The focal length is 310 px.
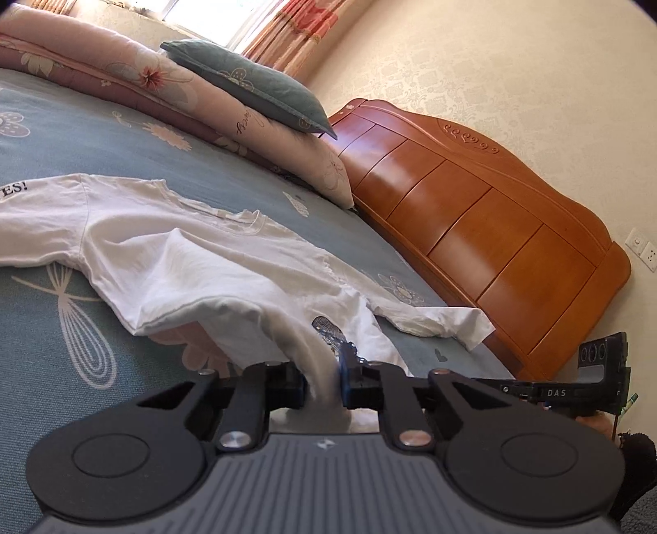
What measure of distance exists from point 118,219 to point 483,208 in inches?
44.21

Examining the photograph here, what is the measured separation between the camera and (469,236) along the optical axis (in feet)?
3.325

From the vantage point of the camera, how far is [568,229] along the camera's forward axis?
0.809 m

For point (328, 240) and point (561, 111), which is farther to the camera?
point (561, 111)

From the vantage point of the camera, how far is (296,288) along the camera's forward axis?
0.383 metres

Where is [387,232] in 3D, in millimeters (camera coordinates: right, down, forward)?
(254, -180, 1216)

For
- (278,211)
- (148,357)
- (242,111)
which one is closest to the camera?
(148,357)

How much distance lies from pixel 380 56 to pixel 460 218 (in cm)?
150.1

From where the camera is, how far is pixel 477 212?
1.023 metres

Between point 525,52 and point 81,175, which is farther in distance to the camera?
point 525,52

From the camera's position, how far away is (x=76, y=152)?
0.298 metres

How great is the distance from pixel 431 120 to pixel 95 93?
56.20 inches

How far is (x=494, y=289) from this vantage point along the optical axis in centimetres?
90.7

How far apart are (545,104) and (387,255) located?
1069 mm

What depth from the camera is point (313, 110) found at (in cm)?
99.7

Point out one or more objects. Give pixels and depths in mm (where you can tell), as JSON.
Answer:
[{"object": "wooden headboard", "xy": [493, 230], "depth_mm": 967}, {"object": "green pillow", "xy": [255, 86], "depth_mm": 868}, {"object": "pink quilt", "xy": [144, 82], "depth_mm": 597}, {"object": "white shirt", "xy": [164, 263]}, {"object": "bed", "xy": [205, 164]}]

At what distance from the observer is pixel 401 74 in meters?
1.575

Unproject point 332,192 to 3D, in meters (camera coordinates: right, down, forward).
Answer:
(0.029, -0.326, 1.156)
